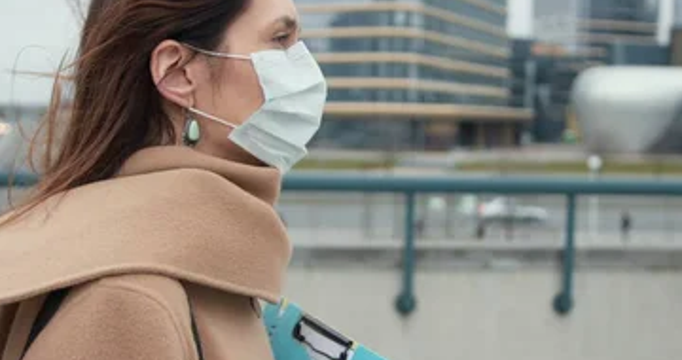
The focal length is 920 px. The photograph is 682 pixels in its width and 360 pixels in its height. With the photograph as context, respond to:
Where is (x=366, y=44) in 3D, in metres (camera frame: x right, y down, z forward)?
(0.38, -2.01, 13.77)

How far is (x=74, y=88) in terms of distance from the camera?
1.51 metres

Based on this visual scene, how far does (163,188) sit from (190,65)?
24cm

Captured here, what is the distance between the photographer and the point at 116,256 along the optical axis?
1164 mm

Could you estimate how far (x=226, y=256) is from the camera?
1.29m

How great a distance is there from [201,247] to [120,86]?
337mm

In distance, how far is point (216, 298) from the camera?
1312mm

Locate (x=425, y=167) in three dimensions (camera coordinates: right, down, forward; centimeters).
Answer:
(167, -24, 1831)

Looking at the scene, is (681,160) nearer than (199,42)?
No

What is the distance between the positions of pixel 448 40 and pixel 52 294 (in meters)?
22.2

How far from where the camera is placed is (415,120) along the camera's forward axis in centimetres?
1942

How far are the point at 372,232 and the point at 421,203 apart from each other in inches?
15.4

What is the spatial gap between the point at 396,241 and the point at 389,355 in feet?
2.18

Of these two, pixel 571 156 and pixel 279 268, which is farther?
pixel 571 156

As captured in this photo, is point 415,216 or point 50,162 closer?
point 50,162

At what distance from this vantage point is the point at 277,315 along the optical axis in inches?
63.7

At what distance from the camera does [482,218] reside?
5.82 metres

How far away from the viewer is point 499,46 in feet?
115

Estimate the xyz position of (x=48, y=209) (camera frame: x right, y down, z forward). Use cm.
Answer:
(-44, 4, 138)

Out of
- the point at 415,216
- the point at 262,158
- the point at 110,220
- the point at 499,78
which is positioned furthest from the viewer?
the point at 499,78

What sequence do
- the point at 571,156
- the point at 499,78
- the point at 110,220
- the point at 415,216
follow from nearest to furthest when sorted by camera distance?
1. the point at 110,220
2. the point at 415,216
3. the point at 499,78
4. the point at 571,156

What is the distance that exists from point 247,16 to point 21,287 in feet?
1.88

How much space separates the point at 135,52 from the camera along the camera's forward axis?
142 cm
